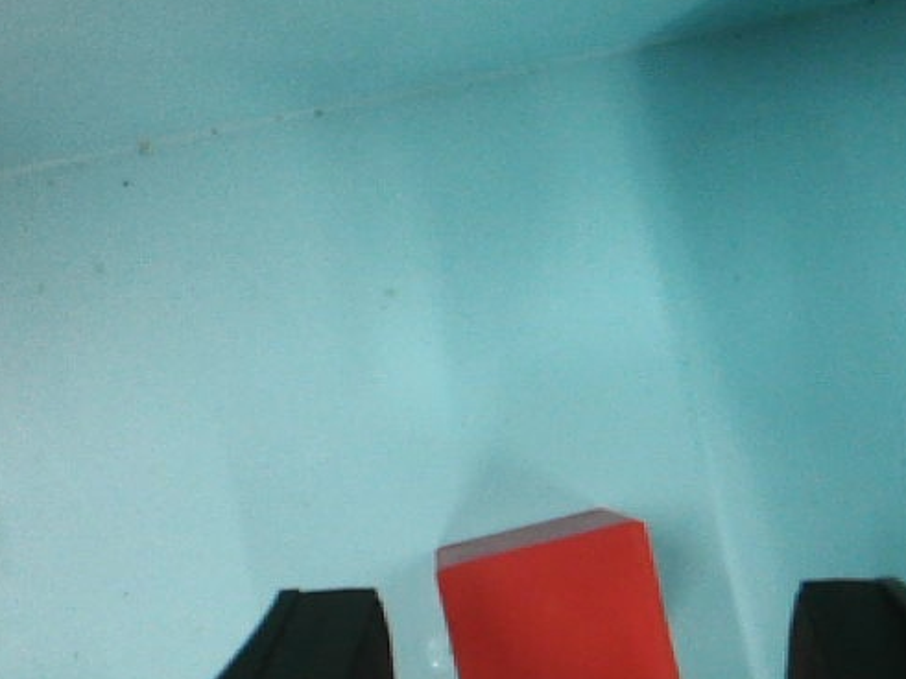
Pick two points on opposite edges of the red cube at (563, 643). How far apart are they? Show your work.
Physical size ≈ 3.6 cm
Edges: (457, 667), (667, 620)
Size in pixels = √((667 − 457)² + (667 − 620)²) = 215 px
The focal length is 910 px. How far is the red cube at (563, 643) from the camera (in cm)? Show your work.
Distance = focal length × physical size ÷ size in pixels = 910 × 3.6 ÷ 215 = 15.2 cm
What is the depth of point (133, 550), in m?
0.175
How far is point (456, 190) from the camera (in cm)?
18.9
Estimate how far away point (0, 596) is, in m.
0.171
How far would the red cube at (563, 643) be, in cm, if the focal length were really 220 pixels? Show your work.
Distance = focal length × physical size ÷ size in pixels = 220 × 3.6 ÷ 215 = 3.7 cm
